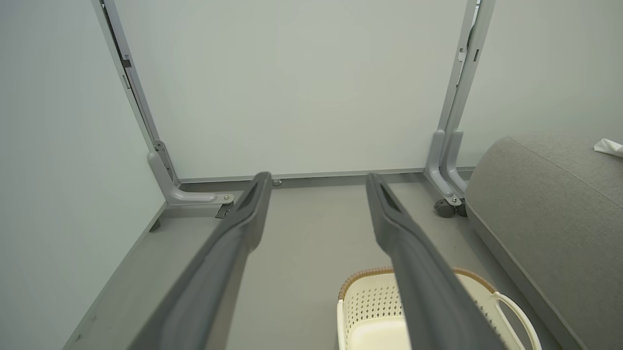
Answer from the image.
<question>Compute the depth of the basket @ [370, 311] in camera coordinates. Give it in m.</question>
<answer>0.501 metres, roughly.</answer>
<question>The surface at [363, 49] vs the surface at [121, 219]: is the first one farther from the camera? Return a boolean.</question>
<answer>True</answer>
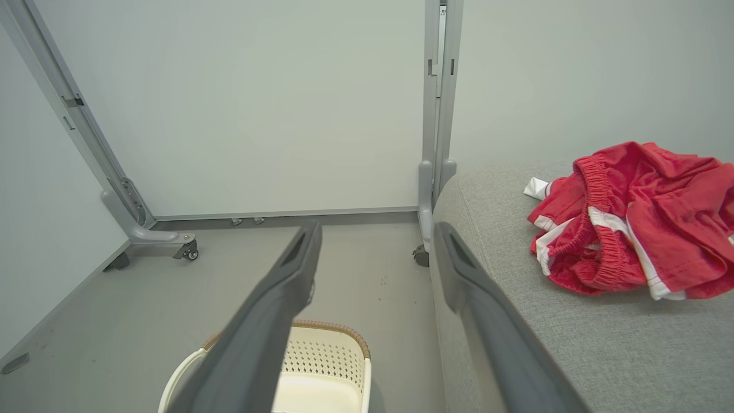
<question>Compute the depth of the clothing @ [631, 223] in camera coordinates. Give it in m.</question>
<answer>0.247 metres, roughly.</answer>
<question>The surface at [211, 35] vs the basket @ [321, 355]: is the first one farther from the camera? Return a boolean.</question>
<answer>True</answer>
